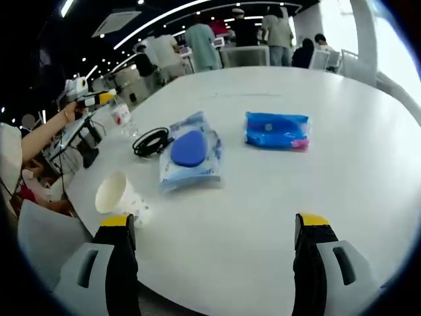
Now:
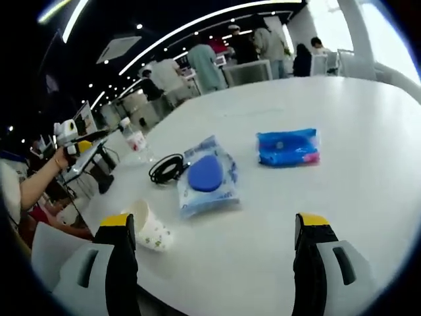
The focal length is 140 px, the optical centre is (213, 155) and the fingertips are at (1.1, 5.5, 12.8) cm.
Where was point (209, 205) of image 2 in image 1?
[190, 181]
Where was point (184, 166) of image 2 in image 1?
[169, 139]
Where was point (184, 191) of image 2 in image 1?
[166, 165]
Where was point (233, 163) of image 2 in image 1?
[219, 140]
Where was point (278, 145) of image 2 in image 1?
[267, 127]
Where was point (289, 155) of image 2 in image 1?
[277, 138]
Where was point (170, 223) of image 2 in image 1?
[148, 197]
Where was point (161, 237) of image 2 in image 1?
[138, 212]
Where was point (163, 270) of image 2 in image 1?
[141, 249]
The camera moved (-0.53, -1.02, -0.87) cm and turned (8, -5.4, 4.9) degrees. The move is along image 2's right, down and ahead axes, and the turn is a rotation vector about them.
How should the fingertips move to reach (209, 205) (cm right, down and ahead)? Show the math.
In image 1: (190, 181)
Lens distortion: small
With the camera's turn undone = (190, 181) rotated by (-8, 5.4, -4.9) degrees = (206, 203)
Disparity in x = 206 − 209 = -3 px, too small to triangulate
Depth ≈ 21.4 cm
Right of the camera ≈ -0.6 cm
Down from the camera ≈ 8.0 cm
Offset = (right, down, depth) − fingertips = (-0.6, 8.0, 21.4) − (1.1, 5.5, 12.8) = (-1.7, 2.5, 8.6) cm
Is that point where the fingertips would close? no
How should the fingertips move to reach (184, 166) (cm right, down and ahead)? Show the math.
In image 1: (169, 139)
Lens distortion: small
With the camera's turn undone = (169, 139) rotated by (-8, 5.4, -4.9) degrees = (183, 162)
Disparity in y = 162 − 166 = -4 px, too small to triangulate
Depth ≈ 34.0 cm
Right of the camera ≈ -7.2 cm
Down from the camera ≈ 2.6 cm
Offset = (right, down, depth) − fingertips = (-7.2, 2.6, 34.0) − (1.1, 5.5, 12.8) = (-8.3, -2.9, 21.2) cm
Is that point where the fingertips would close? no
